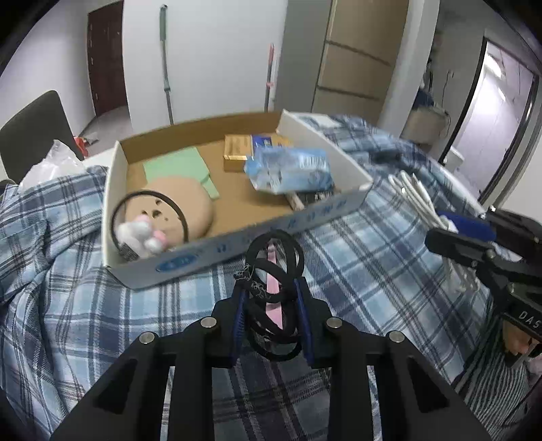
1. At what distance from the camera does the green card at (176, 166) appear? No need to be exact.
Approximately 8 in.
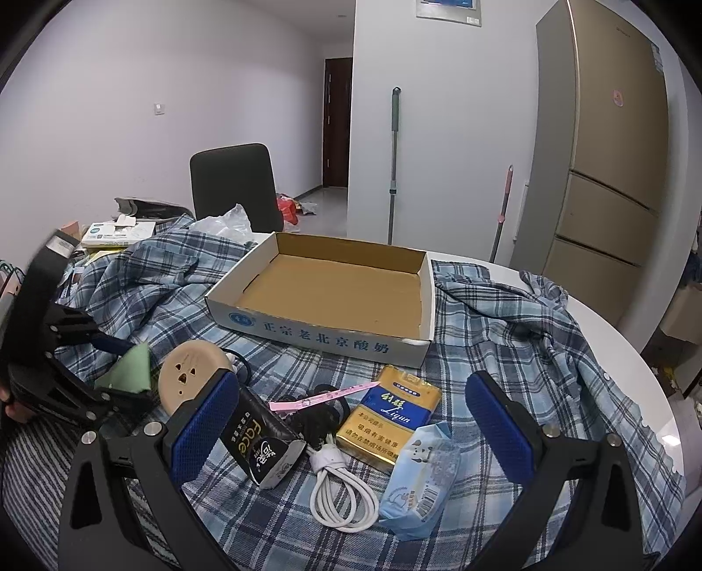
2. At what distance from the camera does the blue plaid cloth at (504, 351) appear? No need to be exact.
Approximately 11 in.
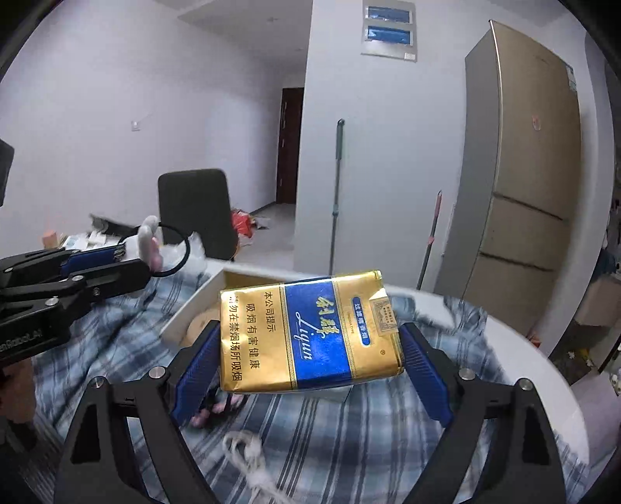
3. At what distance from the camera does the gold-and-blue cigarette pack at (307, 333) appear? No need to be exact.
Approximately 4 in.
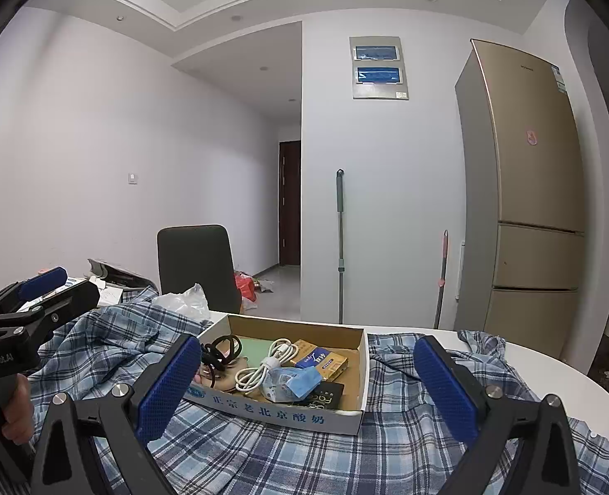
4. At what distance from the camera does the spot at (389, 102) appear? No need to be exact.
Approximately 49 in.
